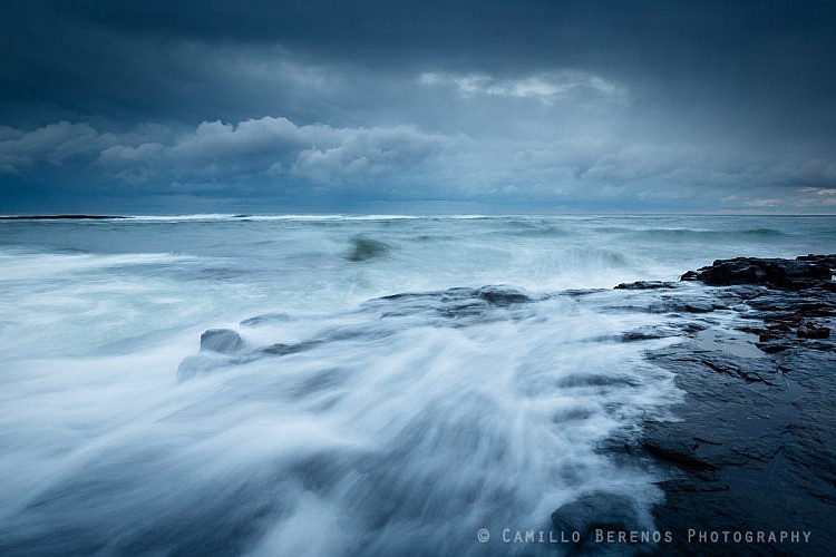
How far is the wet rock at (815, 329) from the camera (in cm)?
396.3
